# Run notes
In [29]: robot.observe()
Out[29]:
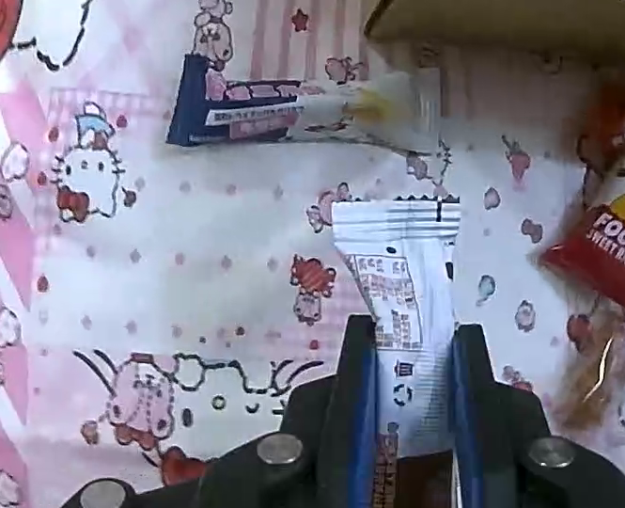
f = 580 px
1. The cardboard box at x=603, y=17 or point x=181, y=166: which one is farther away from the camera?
point x=181, y=166
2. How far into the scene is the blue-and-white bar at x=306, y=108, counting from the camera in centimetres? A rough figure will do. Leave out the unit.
18
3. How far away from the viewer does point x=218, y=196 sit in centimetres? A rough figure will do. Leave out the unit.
19
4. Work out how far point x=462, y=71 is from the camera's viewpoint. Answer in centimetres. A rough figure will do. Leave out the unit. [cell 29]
20
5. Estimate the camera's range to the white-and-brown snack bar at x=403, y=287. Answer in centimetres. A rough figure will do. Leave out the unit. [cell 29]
12
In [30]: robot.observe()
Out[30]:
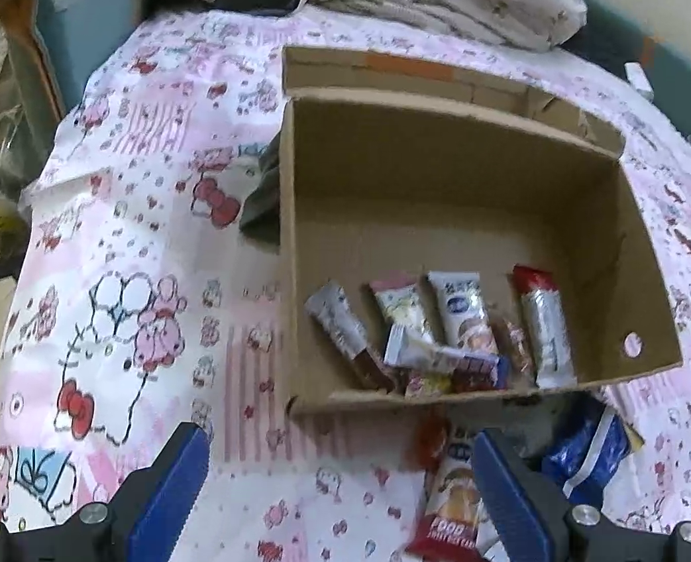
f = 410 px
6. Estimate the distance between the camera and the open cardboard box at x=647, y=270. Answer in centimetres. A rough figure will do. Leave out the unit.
26
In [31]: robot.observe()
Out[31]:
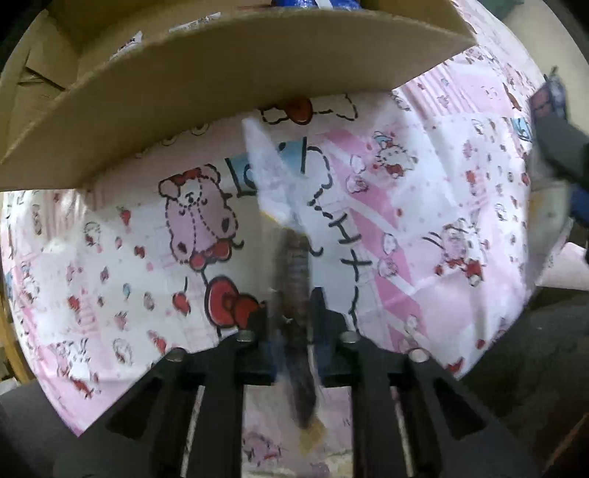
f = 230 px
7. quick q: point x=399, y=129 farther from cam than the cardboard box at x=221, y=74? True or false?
true
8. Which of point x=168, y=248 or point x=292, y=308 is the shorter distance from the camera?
point x=292, y=308
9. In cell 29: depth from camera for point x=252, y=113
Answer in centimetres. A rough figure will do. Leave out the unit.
18
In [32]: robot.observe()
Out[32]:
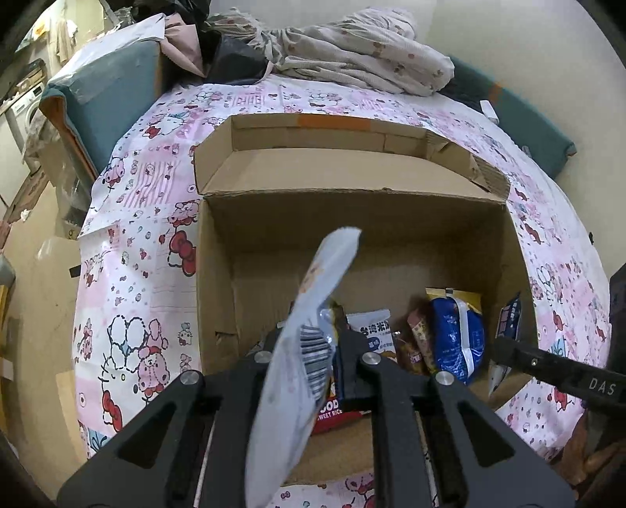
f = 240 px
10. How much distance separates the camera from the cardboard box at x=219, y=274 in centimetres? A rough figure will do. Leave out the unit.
17
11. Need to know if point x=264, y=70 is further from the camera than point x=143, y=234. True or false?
true
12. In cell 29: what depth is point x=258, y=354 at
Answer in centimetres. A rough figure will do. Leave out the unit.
18
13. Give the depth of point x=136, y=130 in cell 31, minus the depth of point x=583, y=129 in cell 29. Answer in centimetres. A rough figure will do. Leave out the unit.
-11
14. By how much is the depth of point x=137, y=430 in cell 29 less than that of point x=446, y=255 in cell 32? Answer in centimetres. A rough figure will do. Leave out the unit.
9
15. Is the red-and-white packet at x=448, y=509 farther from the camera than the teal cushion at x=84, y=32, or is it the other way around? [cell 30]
teal cushion
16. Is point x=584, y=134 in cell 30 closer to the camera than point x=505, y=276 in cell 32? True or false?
false
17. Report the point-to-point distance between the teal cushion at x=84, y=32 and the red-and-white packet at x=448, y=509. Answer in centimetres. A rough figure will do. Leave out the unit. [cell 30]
64
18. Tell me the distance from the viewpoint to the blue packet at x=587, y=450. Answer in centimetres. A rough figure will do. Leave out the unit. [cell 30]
23
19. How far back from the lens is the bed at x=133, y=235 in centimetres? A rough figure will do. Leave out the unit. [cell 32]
25
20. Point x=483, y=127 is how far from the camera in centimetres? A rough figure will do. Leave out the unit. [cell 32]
69
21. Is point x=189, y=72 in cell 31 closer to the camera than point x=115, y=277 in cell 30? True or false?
true
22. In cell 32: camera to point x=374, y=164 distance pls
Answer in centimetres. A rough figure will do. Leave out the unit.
22
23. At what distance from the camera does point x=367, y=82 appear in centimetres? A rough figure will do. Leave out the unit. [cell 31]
13
